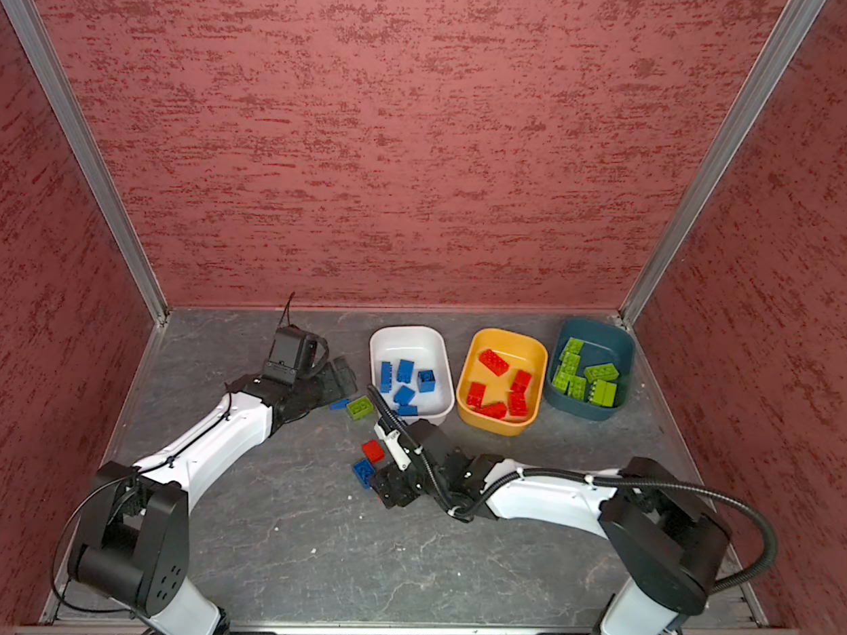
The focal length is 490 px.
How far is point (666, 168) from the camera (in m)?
0.979
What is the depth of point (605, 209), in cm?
105.1
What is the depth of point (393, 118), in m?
0.888
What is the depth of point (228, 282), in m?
1.214
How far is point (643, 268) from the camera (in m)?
1.168
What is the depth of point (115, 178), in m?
1.000
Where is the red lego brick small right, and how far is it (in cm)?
(490, 358), 112.1 cm
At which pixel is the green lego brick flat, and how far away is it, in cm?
(603, 372), 109.8 cm
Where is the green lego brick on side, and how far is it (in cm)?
(603, 393), 104.4 cm
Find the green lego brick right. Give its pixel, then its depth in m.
(572, 356), 1.113 m
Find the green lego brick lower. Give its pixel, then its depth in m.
(569, 367), 1.081 m
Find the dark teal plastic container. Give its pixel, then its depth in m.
(590, 363), 1.102 m
